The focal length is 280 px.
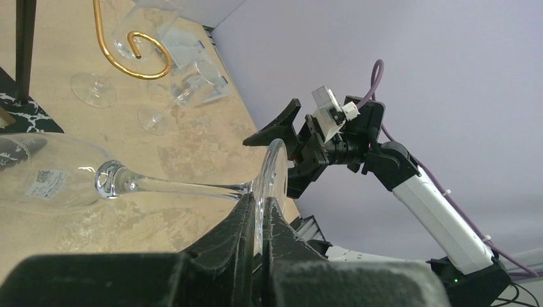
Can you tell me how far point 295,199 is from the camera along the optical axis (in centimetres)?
92.1

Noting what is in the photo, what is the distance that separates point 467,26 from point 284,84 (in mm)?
498

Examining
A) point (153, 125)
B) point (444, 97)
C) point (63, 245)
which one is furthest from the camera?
point (444, 97)

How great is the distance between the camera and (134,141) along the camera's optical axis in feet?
1.687

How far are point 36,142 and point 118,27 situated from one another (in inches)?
15.25

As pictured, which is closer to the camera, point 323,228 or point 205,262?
point 205,262

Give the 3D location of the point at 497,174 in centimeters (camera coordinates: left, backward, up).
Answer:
(-55.3, -67.7, -4.7)

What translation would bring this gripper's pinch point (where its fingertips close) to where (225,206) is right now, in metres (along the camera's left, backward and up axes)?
(0.107, -0.477, -0.092)

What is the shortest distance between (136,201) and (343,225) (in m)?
0.621

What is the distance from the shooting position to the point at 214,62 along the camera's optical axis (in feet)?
2.840

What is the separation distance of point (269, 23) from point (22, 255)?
0.824 metres

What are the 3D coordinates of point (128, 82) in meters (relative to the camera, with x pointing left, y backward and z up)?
(0.305, -0.566, 0.151)

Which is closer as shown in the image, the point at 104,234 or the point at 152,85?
the point at 104,234

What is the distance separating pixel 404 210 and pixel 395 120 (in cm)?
25.3

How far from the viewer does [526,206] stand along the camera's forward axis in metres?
0.664

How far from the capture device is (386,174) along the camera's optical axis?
45.0 cm

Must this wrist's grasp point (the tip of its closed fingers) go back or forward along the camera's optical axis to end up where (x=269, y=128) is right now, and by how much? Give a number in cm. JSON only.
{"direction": "forward", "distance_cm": 32.8}

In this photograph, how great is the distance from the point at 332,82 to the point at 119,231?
66.1cm

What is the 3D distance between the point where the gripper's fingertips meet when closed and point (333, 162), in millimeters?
332

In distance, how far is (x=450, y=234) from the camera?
442 mm

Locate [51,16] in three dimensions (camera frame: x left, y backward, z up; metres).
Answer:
(0.409, -0.497, 0.254)

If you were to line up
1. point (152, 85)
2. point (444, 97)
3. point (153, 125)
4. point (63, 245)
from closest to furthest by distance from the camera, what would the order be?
point (63, 245) → point (153, 125) → point (152, 85) → point (444, 97)

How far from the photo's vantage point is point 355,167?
502 mm

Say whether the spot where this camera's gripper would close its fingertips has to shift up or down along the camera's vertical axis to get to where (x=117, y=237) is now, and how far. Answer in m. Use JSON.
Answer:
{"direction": "down", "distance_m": 0.101}

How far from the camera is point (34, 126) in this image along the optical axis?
378 millimetres

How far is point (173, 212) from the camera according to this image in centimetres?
51.4

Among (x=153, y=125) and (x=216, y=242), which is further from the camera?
(x=153, y=125)
